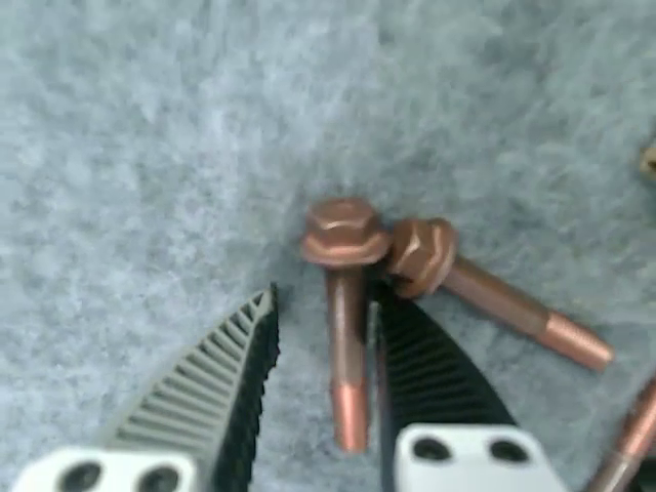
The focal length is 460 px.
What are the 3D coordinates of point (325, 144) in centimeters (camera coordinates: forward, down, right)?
(11.0, -2.5, -0.1)

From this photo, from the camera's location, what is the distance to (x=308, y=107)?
10.7 centimetres

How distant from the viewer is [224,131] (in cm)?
10.8

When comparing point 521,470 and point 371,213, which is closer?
point 521,470

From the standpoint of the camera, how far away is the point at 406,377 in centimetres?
9.5

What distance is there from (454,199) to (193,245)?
0.068 meters

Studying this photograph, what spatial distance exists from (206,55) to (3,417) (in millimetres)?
122

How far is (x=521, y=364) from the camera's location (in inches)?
5.34

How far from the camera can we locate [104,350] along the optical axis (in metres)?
0.129

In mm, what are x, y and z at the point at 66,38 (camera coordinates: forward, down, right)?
(100, -45, -57)

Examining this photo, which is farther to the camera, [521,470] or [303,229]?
[303,229]

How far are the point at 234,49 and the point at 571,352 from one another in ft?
0.378

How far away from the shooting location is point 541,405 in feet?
0.464

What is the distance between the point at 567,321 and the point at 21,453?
167 mm

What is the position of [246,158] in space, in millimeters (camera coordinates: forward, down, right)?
(111, -22, -20)

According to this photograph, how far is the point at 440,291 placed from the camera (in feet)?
0.415

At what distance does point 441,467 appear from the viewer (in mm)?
71

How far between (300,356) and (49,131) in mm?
84

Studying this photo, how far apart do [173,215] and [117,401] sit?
60 mm

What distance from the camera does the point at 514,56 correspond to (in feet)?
0.344

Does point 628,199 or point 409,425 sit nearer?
point 409,425
